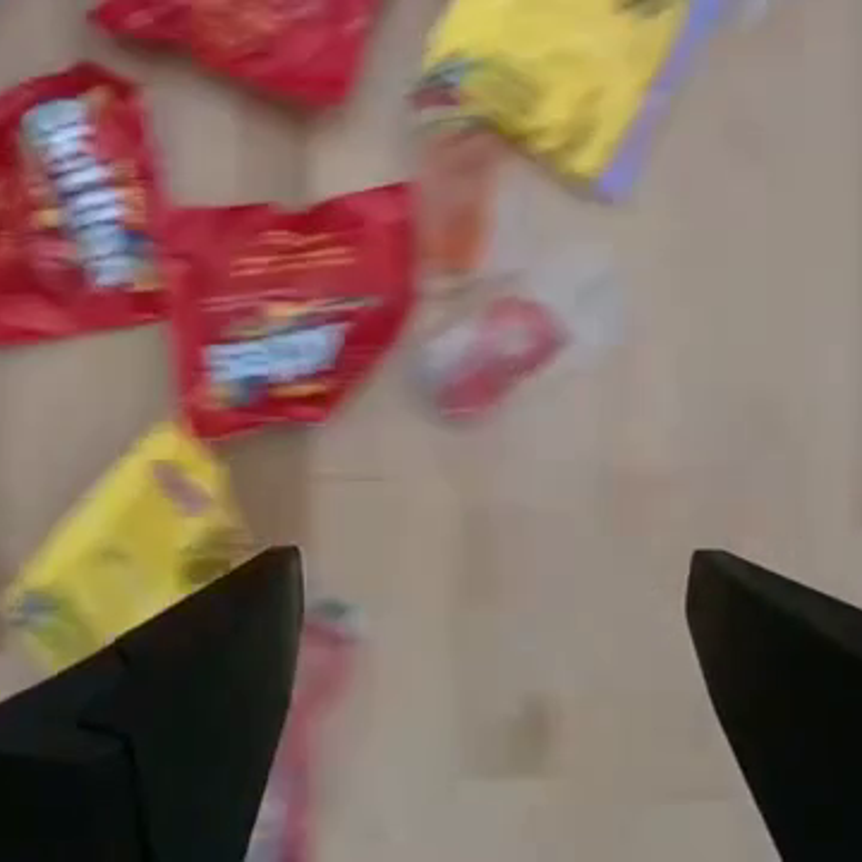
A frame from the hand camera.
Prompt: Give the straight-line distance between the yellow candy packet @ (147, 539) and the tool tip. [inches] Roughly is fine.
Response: 6

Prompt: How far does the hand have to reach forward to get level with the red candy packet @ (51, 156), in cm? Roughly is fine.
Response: 14

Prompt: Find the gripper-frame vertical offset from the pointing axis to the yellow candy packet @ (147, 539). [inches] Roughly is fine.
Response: down: 2

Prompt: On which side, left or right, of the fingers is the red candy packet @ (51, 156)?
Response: left

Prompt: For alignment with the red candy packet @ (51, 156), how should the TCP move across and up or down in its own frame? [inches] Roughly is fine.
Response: left: 5, up: 2

